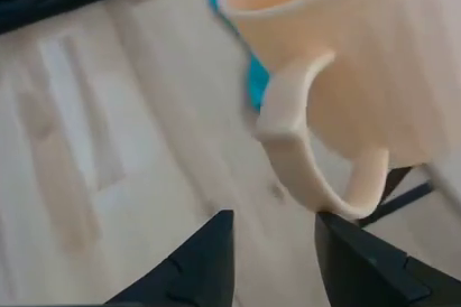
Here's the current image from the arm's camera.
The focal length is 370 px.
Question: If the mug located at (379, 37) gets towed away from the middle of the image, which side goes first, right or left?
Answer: Right

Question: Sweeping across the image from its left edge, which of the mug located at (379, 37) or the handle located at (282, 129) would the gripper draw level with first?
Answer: The handle

